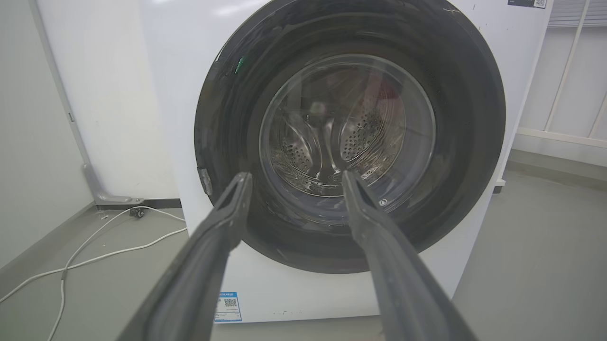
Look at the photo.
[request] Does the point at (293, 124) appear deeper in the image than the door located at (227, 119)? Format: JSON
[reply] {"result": true}
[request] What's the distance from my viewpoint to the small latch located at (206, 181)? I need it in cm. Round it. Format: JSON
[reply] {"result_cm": 38}
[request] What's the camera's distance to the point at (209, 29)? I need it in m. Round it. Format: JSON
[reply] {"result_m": 0.33}
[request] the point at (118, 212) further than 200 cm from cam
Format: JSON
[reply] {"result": false}
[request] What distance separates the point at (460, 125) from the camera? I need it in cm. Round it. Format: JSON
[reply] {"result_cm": 37}
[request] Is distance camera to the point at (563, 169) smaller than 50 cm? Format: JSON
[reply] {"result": false}
